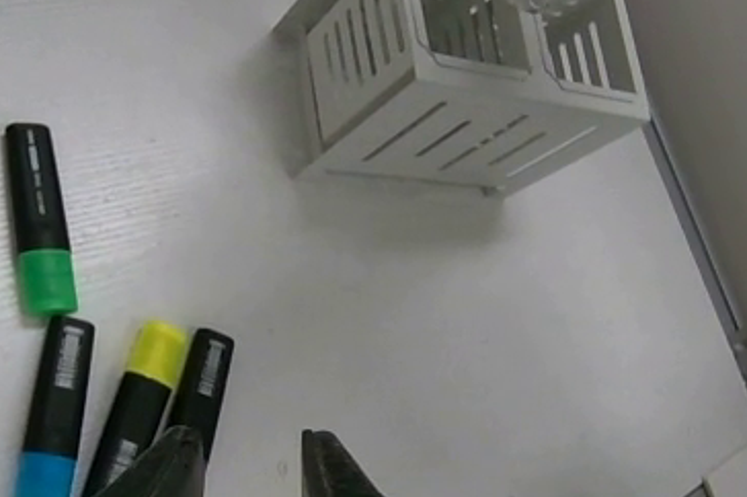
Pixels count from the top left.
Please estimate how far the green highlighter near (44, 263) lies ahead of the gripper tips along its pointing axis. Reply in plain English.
It's 213 mm.
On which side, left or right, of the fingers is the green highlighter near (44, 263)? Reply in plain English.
From what I can see, left.
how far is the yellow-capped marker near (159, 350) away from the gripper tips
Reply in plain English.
That's about 291 mm.
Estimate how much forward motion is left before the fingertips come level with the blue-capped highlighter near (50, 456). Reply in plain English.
128 mm from the fingertips.
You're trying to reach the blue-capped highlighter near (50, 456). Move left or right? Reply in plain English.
I'd say left.
